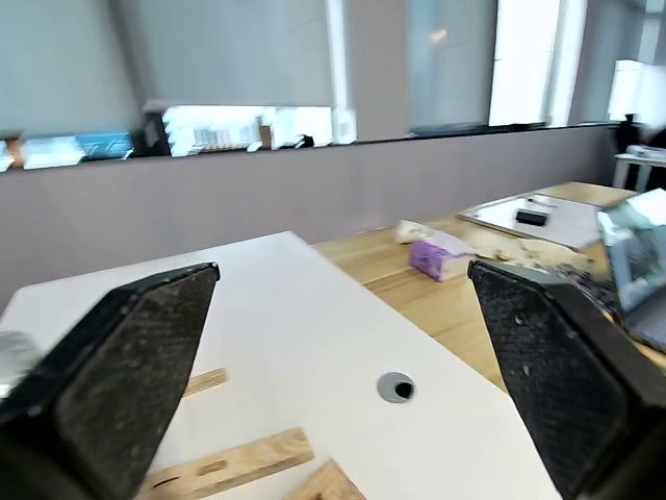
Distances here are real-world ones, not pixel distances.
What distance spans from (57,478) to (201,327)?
45mm

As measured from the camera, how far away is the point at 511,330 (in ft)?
0.257

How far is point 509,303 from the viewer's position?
0.261 feet

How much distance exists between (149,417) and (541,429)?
84 mm

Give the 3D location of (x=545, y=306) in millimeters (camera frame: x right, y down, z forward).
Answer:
(43, 10, 66)

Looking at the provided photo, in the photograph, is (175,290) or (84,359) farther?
(175,290)

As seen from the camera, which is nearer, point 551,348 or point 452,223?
point 551,348

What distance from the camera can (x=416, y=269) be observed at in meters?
0.845

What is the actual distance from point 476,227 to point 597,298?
475 mm

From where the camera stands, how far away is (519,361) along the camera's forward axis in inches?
2.94

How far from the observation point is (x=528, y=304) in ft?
0.234

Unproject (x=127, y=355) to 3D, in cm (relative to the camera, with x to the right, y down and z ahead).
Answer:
(-4.1, 1.9, 6.2)

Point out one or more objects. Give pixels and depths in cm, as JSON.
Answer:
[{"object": "round grommet", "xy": [396, 388], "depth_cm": 46.5}]

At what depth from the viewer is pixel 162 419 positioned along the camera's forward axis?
0.072 metres

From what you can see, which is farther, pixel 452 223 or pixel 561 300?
pixel 452 223

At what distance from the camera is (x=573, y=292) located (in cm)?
6.6

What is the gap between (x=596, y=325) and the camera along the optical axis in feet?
0.193
